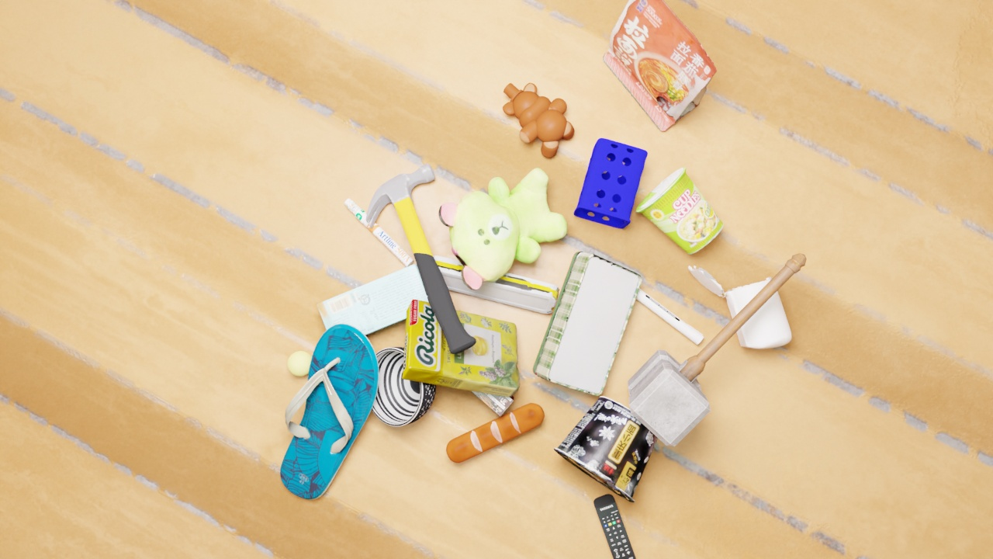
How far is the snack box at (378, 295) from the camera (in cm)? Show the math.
Opposite edges: (324, 327), (423, 286)
Real size parallel to the image plane ≈ 16.9 cm
Size in the image = √((423 − 324)² + (327 − 286)²) = 107 px
Focal length ≈ 710 px
Depth = focal length × real size ÷ size in the image = 710 × 16.9 ÷ 107 = 112.1 cm
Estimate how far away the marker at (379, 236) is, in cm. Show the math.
Opposite edges: (345, 200), (410, 265)
Real size parallel to the image plane ≈ 14.8 cm
Size in the image = √((410 − 345)² + (265 − 200)²) = 92 px
Depth = focal length × real size ÷ size in the image = 710 × 14.8 ÷ 92 = 114.2 cm
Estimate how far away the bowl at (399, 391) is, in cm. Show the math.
Opposite edges: (397, 347), (397, 427)
Real size parallel to the image plane ≈ 12.4 cm
Size in the image = 427 − 347 = 80 px
Depth = focal length × real size ÷ size in the image = 710 × 12.4 ÷ 80 = 110.0 cm
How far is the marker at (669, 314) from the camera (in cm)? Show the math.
Opposite edges: (636, 294), (702, 341)
Real size parallel to the image plane ≈ 12.7 cm
Size in the image = √((702 − 636)² + (341 − 294)²) = 81 px
Depth = focal length × real size ÷ size in the image = 710 × 12.7 ÷ 81 = 111.3 cm
